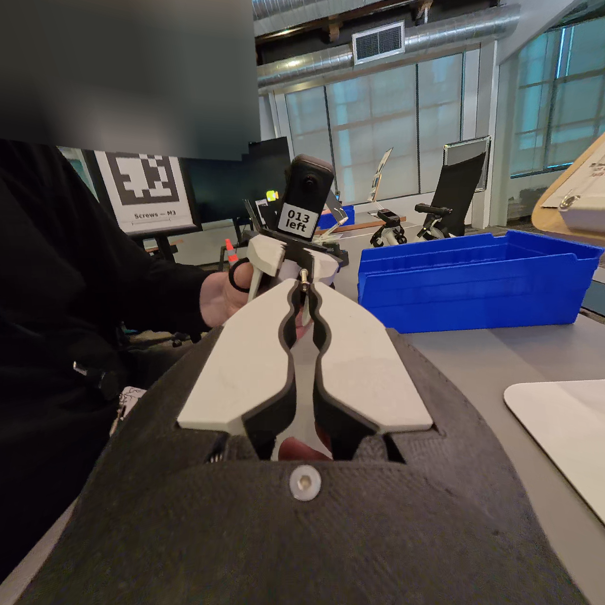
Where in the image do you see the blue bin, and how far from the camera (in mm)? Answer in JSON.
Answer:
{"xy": [466, 291], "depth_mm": 353}

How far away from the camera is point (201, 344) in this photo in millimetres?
88

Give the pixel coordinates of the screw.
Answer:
(302, 278)

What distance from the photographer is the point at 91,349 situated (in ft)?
0.905

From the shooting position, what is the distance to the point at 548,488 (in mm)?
179

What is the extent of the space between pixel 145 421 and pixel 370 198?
263.0cm

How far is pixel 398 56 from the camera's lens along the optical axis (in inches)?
144.23

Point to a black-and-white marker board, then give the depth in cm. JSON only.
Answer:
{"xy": [145, 183], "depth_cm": 72.0}

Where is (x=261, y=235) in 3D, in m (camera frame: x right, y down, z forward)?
(-0.038, -0.063, 0.245)

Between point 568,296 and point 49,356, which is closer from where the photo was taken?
point 49,356

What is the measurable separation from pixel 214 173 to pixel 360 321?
173.37 inches

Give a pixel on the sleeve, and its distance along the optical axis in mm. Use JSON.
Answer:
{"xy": [94, 274], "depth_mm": 340}

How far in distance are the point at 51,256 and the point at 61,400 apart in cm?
13.3

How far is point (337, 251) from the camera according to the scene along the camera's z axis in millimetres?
908

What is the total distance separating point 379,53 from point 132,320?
15.983 ft

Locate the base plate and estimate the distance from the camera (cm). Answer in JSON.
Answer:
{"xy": [567, 426], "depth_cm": 21.4}

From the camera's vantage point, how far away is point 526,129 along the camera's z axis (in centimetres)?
420.8

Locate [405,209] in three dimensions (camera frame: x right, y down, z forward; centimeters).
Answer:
(196.2, -177.1, 494.3)

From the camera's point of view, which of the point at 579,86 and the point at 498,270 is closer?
the point at 498,270

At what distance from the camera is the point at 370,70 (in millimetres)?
4231

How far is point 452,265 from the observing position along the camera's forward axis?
1.726 ft

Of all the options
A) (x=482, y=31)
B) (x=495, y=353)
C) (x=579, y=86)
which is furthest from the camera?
(x=579, y=86)
